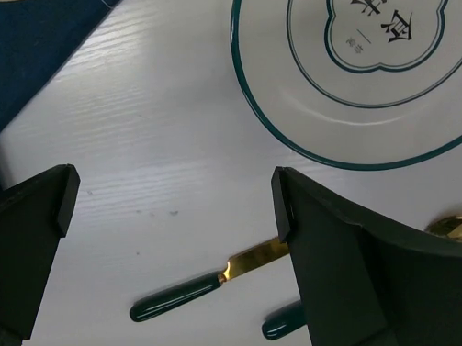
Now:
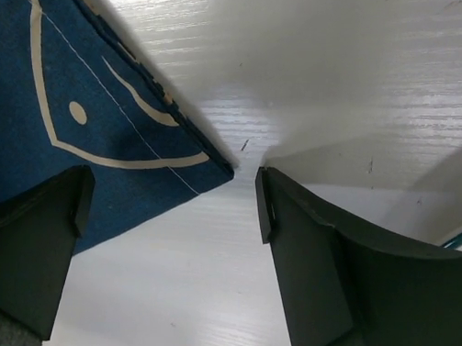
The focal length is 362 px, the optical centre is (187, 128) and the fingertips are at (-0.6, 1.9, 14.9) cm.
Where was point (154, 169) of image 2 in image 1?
out of view
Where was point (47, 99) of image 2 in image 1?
out of view
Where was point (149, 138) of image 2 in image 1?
out of view
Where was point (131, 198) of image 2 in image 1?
[55, 24]
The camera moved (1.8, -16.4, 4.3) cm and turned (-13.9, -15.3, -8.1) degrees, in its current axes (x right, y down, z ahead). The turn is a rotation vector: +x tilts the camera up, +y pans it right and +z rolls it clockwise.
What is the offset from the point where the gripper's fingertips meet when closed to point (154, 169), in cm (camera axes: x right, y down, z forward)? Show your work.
Same point in image 1: out of view, so can't triangulate
Estimated depth ≈ 16.3 cm
Right of the camera = (x − centre x) × depth / focal length = (154 − 187) × 16.3 / 362 = -1.5 cm
Down from the camera = (y − centre y) × depth / focal length = (169 − 128) × 16.3 / 362 = 1.8 cm
Offset = (right, down, depth) − fingertips = (-1.5, 1.8, 16.3) − (-0.6, 1.9, 14.9) = (-0.9, -0.1, 1.4) cm
Is that point where the fingertips would close? maybe
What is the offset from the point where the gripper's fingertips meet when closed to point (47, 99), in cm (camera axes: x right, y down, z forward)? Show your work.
Same point in image 1: out of view, so can't triangulate
Estimated depth ≈ 16.5 cm
Right of the camera = (x − centre x) × depth / focal length = (47 − 187) × 16.5 / 362 = -6.4 cm
Down from the camera = (y − centre y) × depth / focal length = (99 − 128) × 16.5 / 362 = -1.3 cm
Offset = (right, down, depth) − fingertips = (-6.4, -1.3, 16.5) − (-0.6, 1.9, 14.9) = (-5.8, -3.2, 1.6) cm
Is that point where the fingertips would close? no
